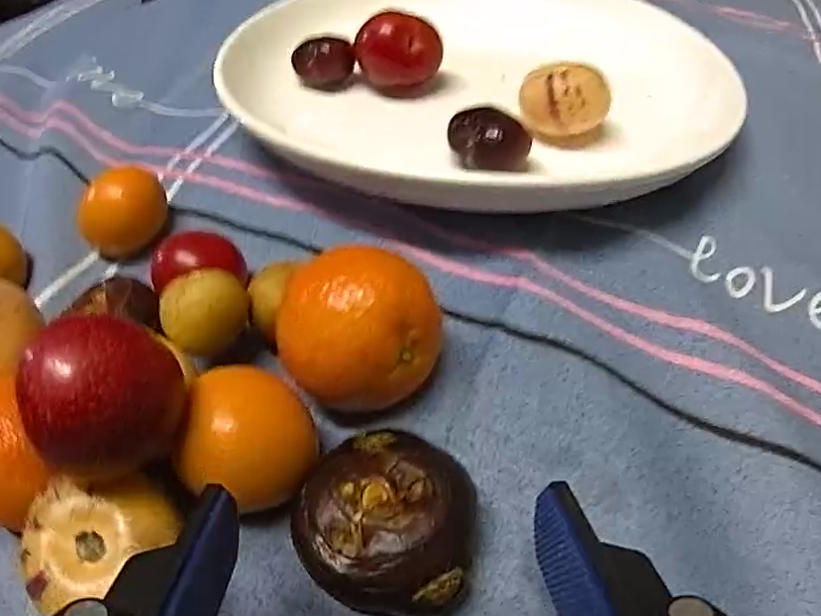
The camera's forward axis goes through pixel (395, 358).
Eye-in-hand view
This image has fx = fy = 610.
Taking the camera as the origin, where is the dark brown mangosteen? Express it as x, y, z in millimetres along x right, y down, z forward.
[-1, 40, 129]
